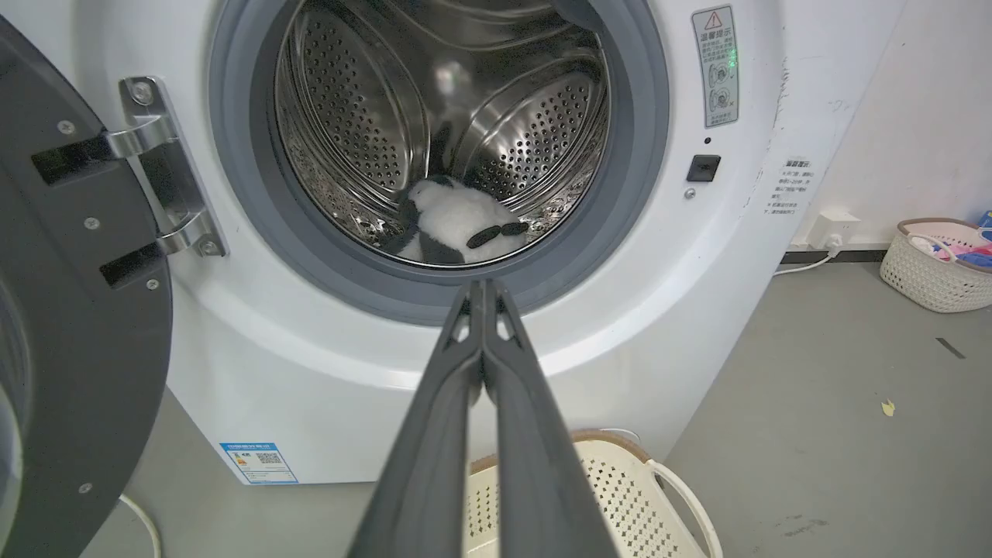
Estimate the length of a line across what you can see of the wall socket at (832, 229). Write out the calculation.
Physical size ≈ 10.9 cm
Endpoints: (823, 248), (843, 210)
Apparent size = √((843 − 823)² + (248 − 210)²) = 43 px
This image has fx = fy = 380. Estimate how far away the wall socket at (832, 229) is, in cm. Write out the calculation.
Distance from the camera = focal length × physical size / apparent size = 380 × 10.9 / 43 = 96.3 cm
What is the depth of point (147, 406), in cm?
28.8
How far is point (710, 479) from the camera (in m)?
0.56
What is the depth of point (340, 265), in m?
0.36
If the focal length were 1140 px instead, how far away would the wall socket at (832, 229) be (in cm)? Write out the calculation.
Distance from the camera = focal length × physical size / apparent size = 1140 × 10.9 / 43 = 289.0 cm
